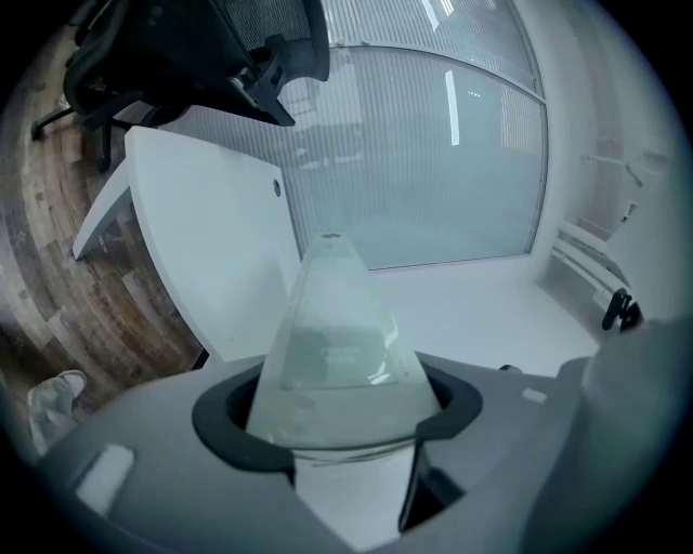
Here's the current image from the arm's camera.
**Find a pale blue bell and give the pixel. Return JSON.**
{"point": null}

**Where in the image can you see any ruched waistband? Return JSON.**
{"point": null}

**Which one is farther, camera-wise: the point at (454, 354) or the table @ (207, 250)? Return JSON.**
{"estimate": "point at (454, 354)"}

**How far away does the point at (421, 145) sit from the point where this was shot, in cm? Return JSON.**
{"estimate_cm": 53.7}

